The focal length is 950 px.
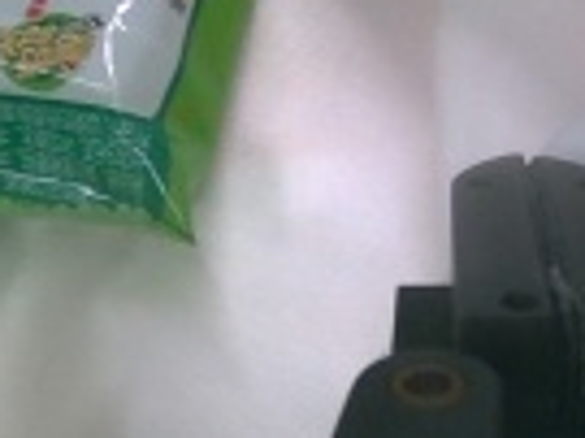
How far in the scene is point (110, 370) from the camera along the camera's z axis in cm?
18.0

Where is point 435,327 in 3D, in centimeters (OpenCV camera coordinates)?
(1.3, 1.0, 8.4)

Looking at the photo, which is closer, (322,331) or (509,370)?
(509,370)

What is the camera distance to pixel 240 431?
0.171 meters

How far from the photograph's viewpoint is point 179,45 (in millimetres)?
165

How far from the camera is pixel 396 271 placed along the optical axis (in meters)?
0.166

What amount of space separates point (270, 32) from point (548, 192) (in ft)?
0.319

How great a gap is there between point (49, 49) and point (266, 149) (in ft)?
0.135

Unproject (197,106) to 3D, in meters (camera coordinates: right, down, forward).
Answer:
(-0.016, -0.020, 0.168)

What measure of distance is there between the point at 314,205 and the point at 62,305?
52mm

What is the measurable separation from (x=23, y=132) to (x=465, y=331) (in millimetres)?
106

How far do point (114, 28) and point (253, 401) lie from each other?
0.068 meters

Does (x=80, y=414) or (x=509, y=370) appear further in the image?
(x=80, y=414)

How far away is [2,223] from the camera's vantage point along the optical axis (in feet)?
0.638

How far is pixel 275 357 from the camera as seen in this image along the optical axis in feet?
0.560

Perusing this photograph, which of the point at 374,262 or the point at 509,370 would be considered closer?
the point at 509,370

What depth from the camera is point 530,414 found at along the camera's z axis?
7.7cm

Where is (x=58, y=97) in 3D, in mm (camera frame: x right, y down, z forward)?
(-37, -20, 159)

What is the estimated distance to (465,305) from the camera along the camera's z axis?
0.079 meters

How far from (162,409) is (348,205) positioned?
49 millimetres

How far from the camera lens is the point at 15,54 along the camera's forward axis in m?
0.161
